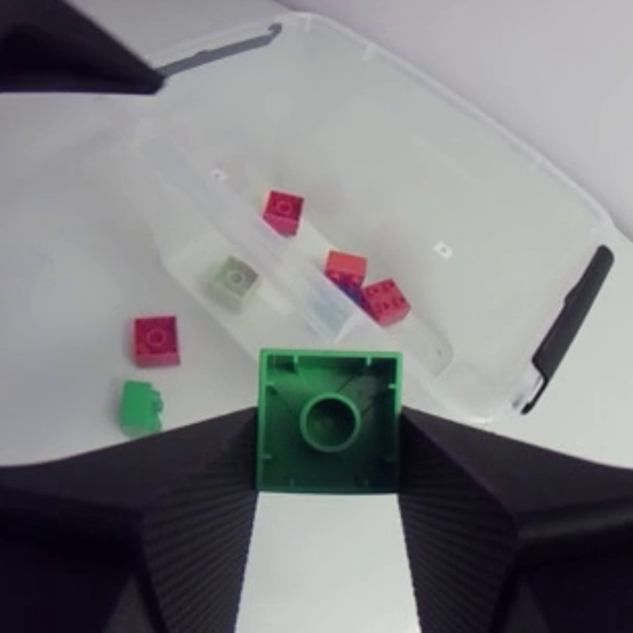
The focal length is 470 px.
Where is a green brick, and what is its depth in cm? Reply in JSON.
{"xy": [327, 391], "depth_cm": 9.9}
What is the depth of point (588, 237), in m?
0.252
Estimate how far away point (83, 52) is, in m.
0.130
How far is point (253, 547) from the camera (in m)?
0.269
